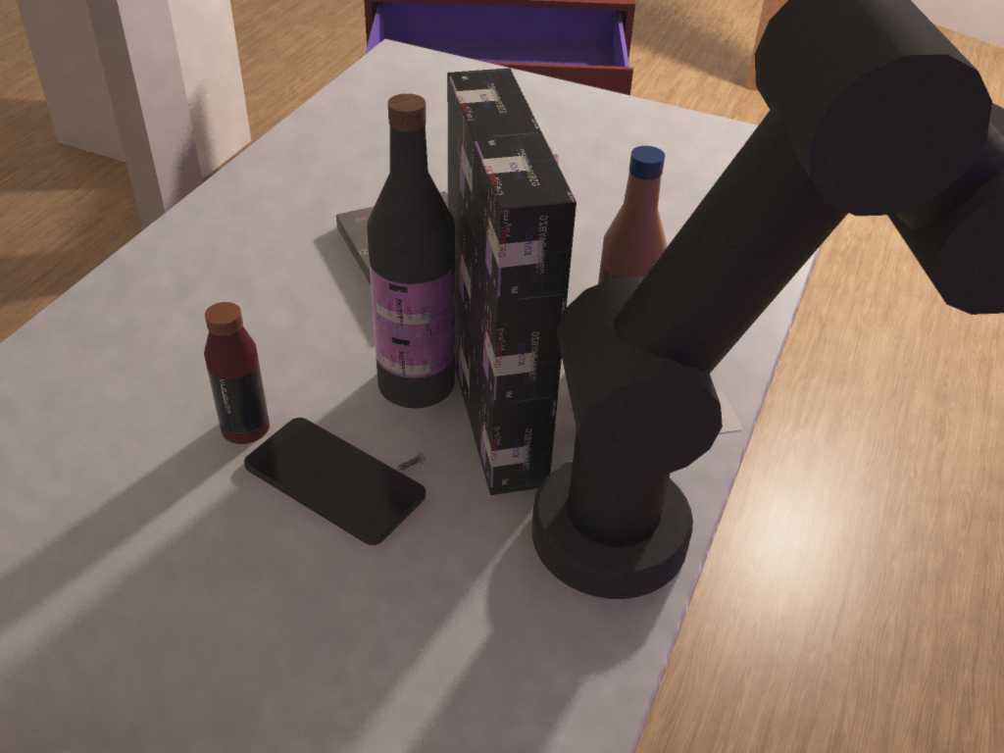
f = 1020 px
Looking at the box seen at (507,274) and the bottle seen at (412,269), the camera sits closer to the box.
Measured from the camera, the closer of the phone seen at (335,479) and the spot at pixel (292,332) is the phone seen at (335,479).
From the lens, the spot at pixel (591,327) is about 72 centimeters away.
The camera sees the spot at pixel (265,419) at a depth of 94 centimeters.
In the real scene, the box seen at (507,274) and the bottle seen at (412,269) are separated by 15 centimeters, point to point.
In terms of distance to the camera, between the spot at pixel (240,264) and the spot at pixel (384,391) the larger belongs to the spot at pixel (240,264).
